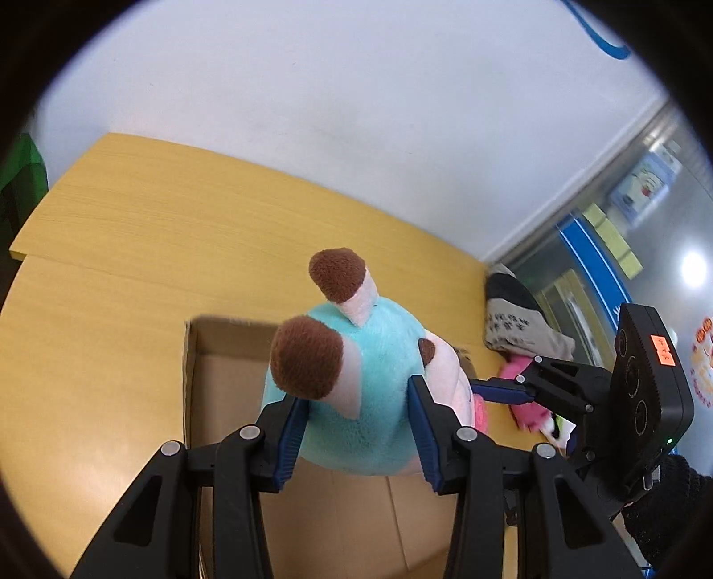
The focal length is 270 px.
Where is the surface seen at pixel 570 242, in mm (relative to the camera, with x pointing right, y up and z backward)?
(788, 245, -762)

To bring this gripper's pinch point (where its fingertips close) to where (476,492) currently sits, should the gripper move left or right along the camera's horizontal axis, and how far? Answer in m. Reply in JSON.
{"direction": "right", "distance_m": 0.029}

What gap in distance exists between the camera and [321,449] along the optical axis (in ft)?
0.353

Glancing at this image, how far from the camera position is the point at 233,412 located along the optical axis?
0.861 ft

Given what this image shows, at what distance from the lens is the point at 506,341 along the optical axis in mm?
614

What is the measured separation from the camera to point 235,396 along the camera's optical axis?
0.895ft

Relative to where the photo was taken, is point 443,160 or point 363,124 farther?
point 443,160

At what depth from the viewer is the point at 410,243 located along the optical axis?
2.282 ft

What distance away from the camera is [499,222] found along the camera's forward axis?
842mm

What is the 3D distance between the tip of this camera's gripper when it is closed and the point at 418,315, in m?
0.438

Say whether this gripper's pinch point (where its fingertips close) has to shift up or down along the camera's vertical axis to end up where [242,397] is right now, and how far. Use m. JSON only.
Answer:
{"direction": "down", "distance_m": 0.065}

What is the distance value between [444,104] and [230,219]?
0.540 meters

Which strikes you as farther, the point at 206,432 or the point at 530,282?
the point at 530,282

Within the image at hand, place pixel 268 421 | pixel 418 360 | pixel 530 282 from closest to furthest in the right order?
1. pixel 268 421
2. pixel 418 360
3. pixel 530 282

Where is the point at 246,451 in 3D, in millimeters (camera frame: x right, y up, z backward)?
(-32, -42, -67)

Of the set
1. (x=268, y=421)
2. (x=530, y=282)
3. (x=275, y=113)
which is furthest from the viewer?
(x=530, y=282)

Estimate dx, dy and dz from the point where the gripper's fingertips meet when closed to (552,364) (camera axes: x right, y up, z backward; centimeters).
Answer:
(14.6, -0.8, -3.3)

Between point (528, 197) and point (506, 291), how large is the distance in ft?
1.165

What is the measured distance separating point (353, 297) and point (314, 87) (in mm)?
559

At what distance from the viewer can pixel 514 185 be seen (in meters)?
0.700

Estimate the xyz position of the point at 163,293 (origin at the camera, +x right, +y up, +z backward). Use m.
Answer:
(-0.245, 0.019, -0.285)

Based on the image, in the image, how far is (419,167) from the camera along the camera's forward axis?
64.2 centimetres

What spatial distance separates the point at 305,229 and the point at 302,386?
457 mm

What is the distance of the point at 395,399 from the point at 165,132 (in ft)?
2.247

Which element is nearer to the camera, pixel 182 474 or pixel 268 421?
pixel 182 474

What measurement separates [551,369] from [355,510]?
0.269 metres

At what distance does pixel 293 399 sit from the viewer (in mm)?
95
